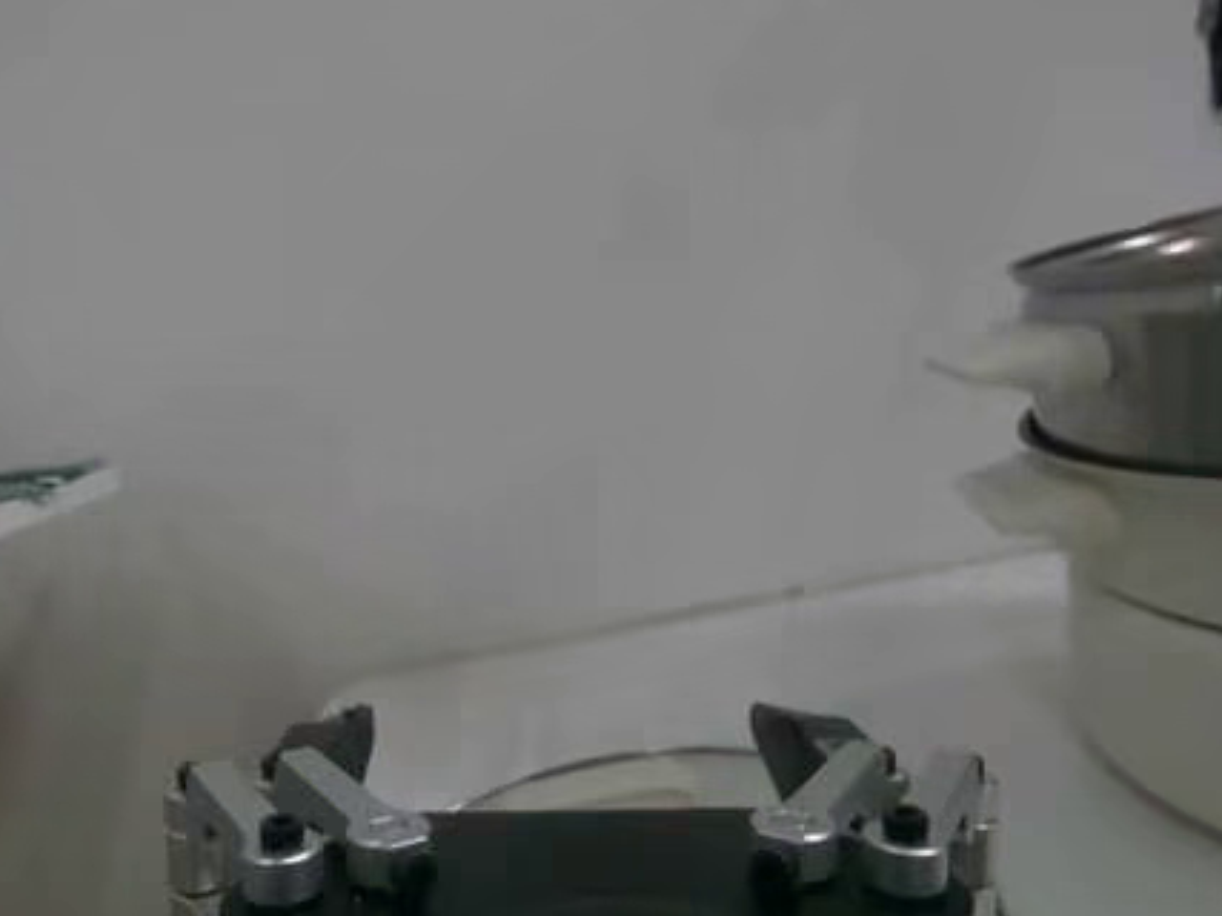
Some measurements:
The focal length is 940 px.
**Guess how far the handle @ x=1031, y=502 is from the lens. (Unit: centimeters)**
37 centimeters

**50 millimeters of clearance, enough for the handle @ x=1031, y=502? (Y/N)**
Y

